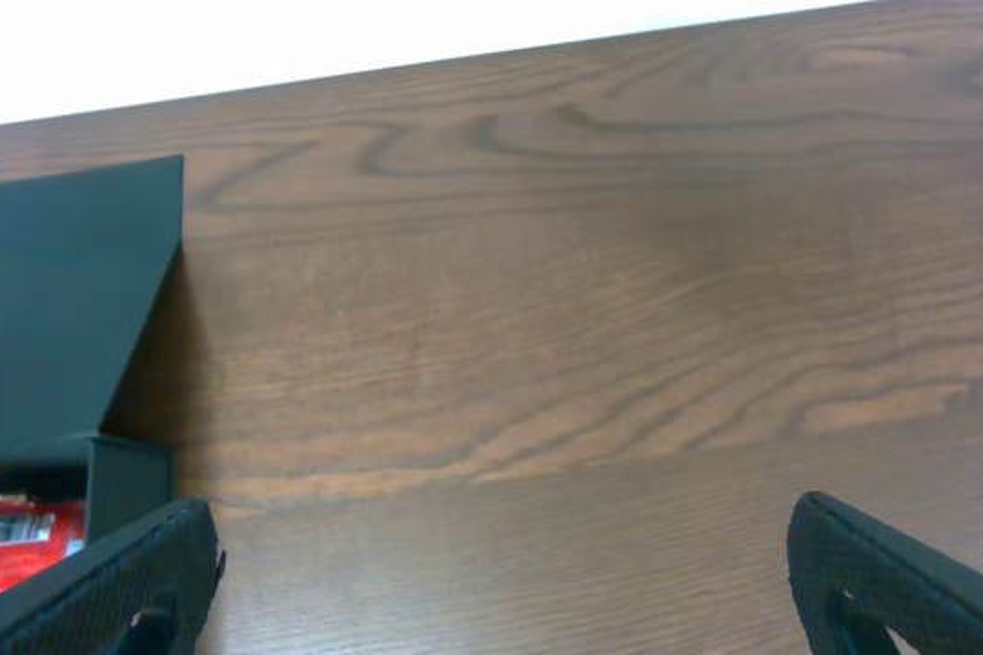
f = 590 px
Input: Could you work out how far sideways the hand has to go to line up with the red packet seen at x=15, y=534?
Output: Left 28.8 centimeters
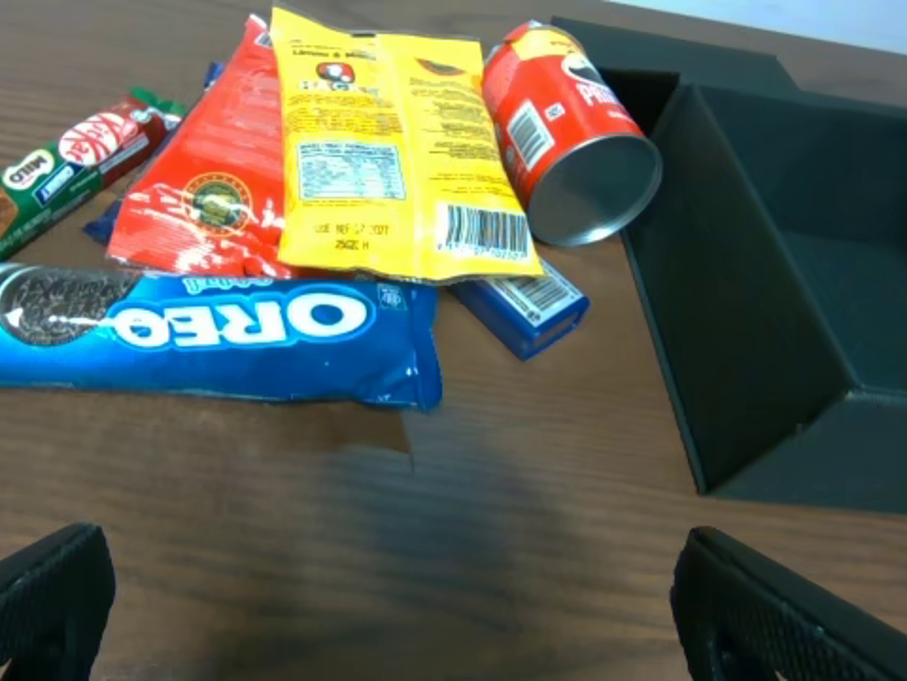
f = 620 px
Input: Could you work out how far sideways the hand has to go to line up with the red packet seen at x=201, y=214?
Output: Left 7.8 centimeters
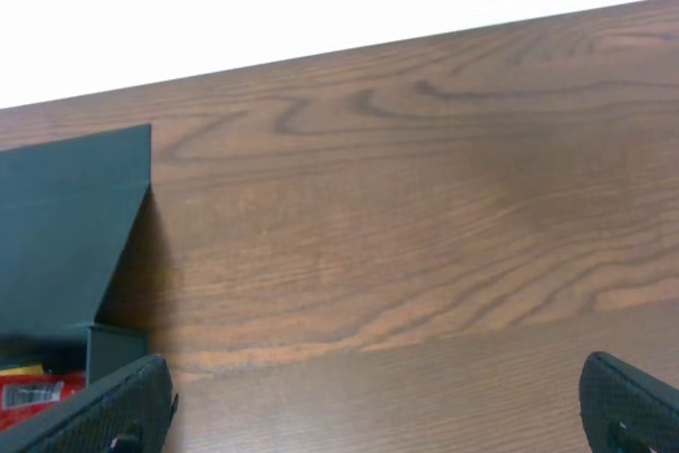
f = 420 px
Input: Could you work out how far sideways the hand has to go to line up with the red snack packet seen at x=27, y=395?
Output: Left 29.0 centimeters
